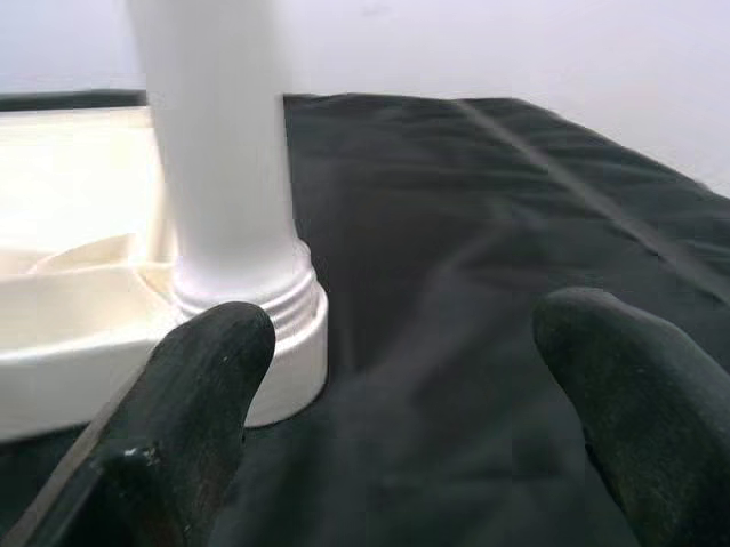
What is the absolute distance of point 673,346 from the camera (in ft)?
0.230

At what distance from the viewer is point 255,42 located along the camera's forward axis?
0.124m

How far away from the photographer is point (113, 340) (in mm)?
158

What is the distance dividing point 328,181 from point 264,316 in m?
0.286

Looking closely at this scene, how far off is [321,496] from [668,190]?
36.9 cm

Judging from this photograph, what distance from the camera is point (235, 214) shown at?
14.1 cm

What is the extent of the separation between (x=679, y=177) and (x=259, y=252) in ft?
1.296

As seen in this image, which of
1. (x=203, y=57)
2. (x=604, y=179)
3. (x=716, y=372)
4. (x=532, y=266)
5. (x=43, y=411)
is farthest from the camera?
(x=604, y=179)

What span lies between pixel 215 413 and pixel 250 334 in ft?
0.065

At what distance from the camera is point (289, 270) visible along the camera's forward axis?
0.156 meters

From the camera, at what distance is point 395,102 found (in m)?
0.589

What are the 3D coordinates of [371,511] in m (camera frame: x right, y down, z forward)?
(0.002, 0.072, 0.140)

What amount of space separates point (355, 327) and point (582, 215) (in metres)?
0.213

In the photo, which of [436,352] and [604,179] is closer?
[436,352]

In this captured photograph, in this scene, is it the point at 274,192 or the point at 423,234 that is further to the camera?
the point at 423,234

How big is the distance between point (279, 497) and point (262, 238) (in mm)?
82

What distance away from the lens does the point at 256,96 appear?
130 millimetres

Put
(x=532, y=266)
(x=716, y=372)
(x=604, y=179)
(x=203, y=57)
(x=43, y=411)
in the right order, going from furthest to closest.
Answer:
(x=604, y=179) > (x=532, y=266) > (x=43, y=411) > (x=203, y=57) > (x=716, y=372)

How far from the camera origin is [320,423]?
169 millimetres

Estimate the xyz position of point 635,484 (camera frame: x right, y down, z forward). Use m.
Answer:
(0.041, 0.032, 0.069)

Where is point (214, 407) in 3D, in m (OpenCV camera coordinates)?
(-0.023, 0.021, 0.071)

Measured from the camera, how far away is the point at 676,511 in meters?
0.062

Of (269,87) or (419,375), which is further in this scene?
(419,375)
